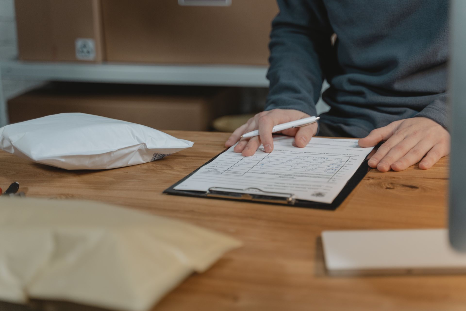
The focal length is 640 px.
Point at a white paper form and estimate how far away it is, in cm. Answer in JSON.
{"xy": [285, 168], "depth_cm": 92.3}
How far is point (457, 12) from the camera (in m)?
0.594
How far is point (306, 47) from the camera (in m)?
1.372
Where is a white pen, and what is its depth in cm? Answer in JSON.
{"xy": [286, 126], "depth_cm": 106.3}
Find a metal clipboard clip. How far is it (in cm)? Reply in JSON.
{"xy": [251, 194], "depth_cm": 82.5}
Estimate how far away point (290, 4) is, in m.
1.395
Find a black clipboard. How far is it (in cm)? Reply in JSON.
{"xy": [267, 194], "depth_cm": 82.2}
